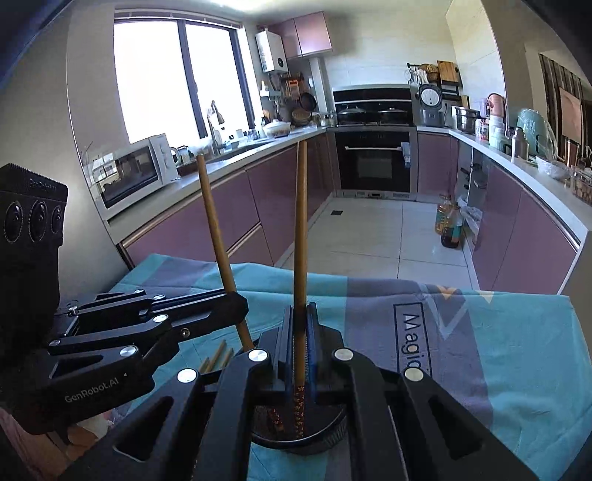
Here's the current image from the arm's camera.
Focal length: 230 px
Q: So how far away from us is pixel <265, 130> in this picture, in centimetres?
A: I'd estimate 174.2 centimetres.
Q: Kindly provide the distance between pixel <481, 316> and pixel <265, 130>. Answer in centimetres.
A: Around 199.1 centimetres.
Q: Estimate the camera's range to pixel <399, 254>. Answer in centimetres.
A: The depth is 144.1 centimetres.
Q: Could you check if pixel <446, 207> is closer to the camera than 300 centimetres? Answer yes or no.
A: yes
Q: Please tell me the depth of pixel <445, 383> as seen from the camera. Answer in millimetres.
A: Looks like 165 millimetres.
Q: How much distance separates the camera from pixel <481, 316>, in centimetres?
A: Approximately 20.9 centimetres.
